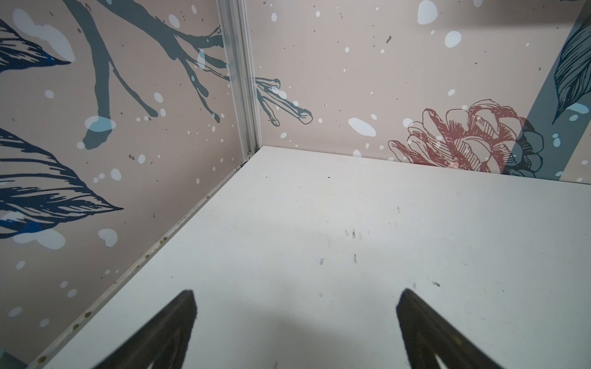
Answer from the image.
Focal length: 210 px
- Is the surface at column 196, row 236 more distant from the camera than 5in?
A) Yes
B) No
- A
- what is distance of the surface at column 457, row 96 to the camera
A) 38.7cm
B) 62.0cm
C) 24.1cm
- A
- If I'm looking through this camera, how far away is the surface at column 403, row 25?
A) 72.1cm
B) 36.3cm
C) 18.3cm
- B
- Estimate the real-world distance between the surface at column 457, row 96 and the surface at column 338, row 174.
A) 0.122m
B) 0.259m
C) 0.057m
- B
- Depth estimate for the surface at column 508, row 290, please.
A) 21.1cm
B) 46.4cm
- A
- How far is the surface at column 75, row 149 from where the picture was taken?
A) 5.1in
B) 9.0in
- B
